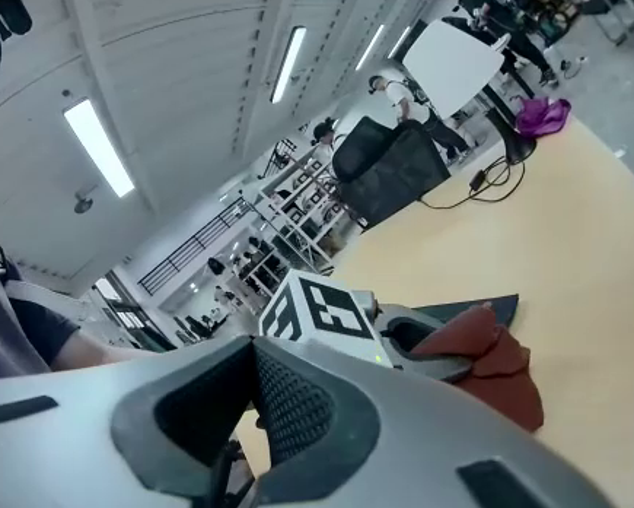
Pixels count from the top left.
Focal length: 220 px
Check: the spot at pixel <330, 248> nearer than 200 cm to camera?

no

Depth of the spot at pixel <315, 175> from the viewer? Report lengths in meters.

It's roughly 3.982 m from the lens.

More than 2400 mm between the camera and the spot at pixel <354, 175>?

no

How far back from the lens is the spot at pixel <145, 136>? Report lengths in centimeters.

I'd say 171.0 cm.

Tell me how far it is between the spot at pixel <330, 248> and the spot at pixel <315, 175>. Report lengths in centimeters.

I'd say 138.6 cm.

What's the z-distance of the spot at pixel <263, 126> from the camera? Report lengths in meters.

I'd say 3.555 m.

